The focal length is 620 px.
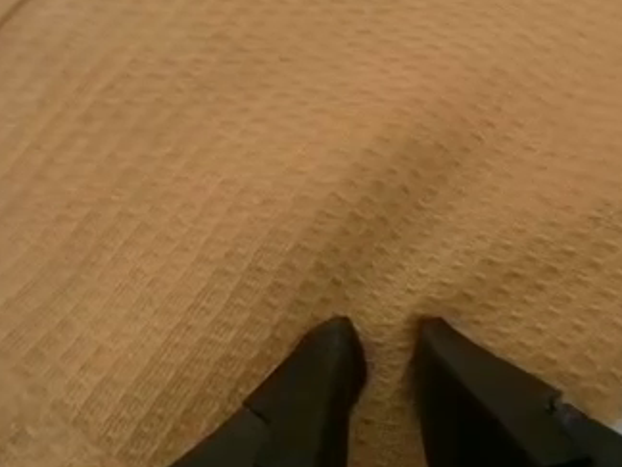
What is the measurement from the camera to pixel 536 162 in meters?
0.12

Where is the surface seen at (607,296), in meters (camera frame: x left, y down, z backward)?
(-0.051, 0.011, -0.107)

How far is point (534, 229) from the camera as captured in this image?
11.1 centimetres

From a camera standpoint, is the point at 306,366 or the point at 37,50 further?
the point at 37,50

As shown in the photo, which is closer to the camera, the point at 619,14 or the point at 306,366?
the point at 306,366

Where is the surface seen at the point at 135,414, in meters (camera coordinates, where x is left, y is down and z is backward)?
(0.030, 0.031, -0.107)

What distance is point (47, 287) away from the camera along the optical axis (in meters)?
0.12

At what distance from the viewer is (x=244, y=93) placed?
4.91 inches

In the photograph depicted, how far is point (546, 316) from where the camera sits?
106mm

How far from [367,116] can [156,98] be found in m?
0.04

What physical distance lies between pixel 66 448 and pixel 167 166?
0.05m

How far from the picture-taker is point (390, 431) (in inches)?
4.18

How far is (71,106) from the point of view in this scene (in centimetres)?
12.3

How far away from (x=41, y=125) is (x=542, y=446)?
0.348ft

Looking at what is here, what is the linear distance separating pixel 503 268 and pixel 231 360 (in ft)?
0.17

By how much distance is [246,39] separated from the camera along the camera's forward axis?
127mm

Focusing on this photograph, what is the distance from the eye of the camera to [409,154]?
0.12 metres

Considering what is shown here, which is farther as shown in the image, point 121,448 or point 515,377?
point 121,448

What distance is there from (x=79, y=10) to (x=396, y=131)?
7.0cm

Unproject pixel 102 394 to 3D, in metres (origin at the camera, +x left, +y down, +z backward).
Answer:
(0.036, 0.028, -0.108)

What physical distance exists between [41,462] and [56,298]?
2.8 cm
